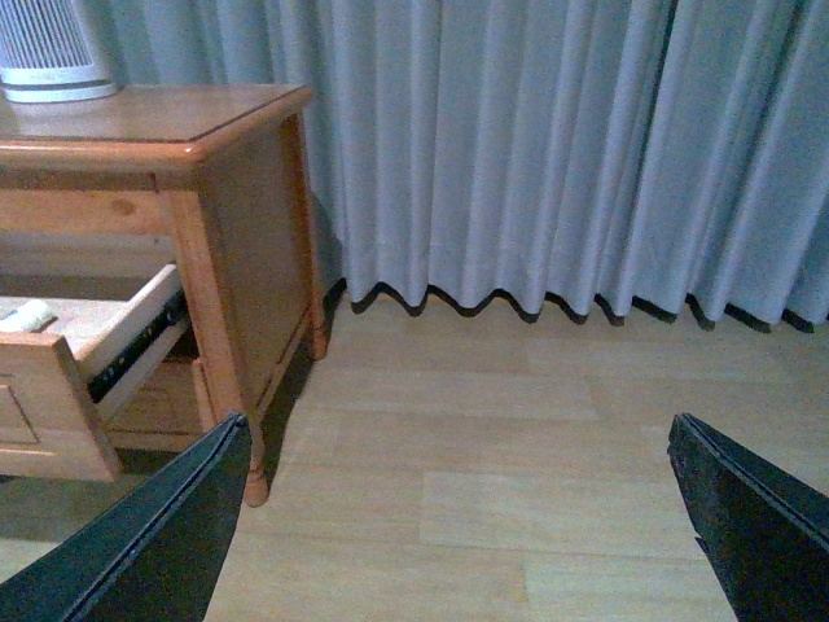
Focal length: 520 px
How far the fingers are from the drawer at (70,375)?
37.3 centimeters from the fingertips.

